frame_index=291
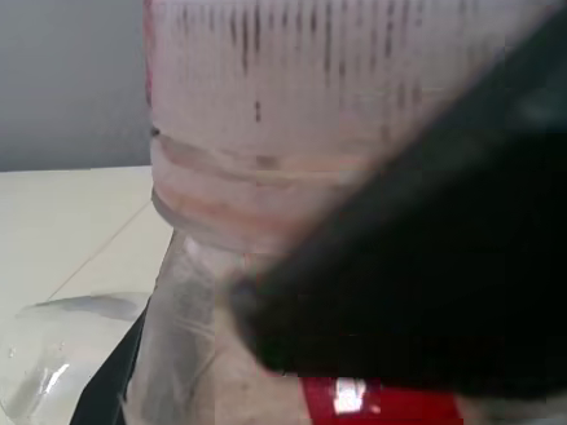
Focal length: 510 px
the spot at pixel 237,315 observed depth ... 2.7 in
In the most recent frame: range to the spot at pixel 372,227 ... 2.3 in
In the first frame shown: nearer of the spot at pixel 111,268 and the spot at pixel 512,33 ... The spot at pixel 512,33
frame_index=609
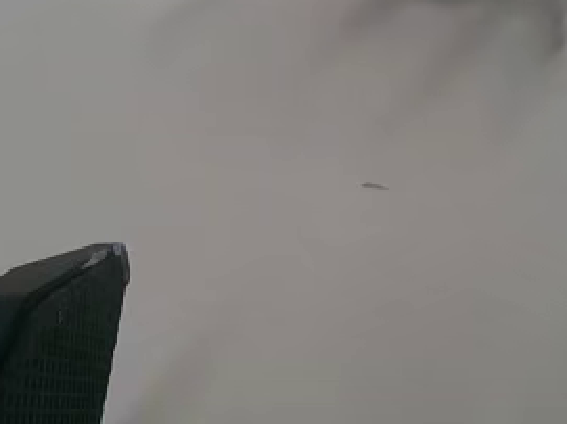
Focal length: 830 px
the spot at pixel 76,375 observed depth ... 3.4 in
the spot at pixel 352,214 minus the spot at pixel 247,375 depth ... 2.0 in
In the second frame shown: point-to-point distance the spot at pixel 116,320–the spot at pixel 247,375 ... 2.5 in
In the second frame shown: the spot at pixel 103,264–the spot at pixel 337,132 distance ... 5.9 in
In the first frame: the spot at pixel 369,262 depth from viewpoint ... 2.4 in
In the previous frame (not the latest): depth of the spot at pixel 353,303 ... 2.4 in
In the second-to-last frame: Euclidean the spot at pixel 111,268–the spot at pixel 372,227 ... 15.1 in
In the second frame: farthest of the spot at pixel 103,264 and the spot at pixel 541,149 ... The spot at pixel 541,149
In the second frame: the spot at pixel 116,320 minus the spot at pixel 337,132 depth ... -5.5 in
